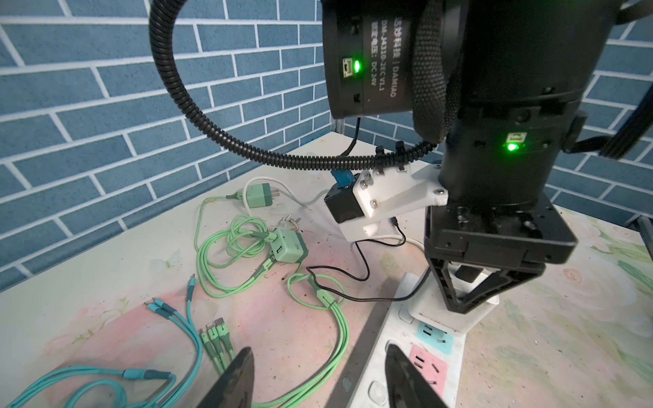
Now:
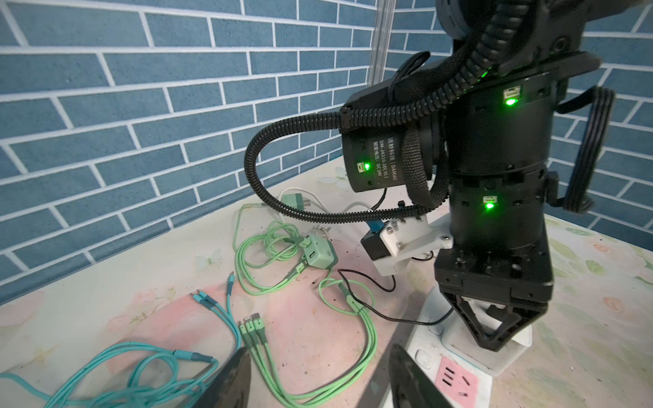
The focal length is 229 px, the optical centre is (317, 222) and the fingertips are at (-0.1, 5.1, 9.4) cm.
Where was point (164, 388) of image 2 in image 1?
out of view
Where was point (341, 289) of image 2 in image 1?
[311, 284]
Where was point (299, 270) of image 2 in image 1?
[267, 267]
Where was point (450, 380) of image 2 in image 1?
[420, 369]
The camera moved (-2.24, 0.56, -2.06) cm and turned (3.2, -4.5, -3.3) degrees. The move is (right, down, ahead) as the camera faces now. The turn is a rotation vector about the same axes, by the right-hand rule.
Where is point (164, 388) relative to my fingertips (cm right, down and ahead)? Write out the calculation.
In image 1: out of view, so can't triangulate
Estimated depth ≈ 20.9 cm
Right of the camera ≈ -14.0 cm
Down from the camera ≈ 14.1 cm
From the fingertips = (right, down, depth) − fingertips = (-14.0, 14.1, 20.9) − (-0.1, 5.1, 9.4) = (-13.9, 9.0, 11.5) cm
Between the fingers? no
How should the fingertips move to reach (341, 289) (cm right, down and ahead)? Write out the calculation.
In image 1: (311, 284)
Lens distortion: small
Corrected for the turn = (311, 284) rotated by (-3.2, 4.5, 3.3) degrees = (325, 298)
Parallax in x = 325 − 341 = -16 px
Pixels from centre = 325 − 317 = 8 px
Depth = (focal length × move right − pixels from centre × move ahead) ÷ parallax = (229 × (-2.24) − 8 × (-2.06)) ÷ (-16) = (-512.96 − (-16.48)) ÷ (-16) = -496.48 ÷ (-16) = 31.0 cm
Right of the camera ≈ 3.3 cm
Down from the camera ≈ 8.4 cm
From the fingertips = (right, down, depth) − fingertips = (3.3, 8.4, 31.0) − (-0.1, 5.1, 9.4) = (3.4, 3.3, 21.6) cm
Between the fingers? no
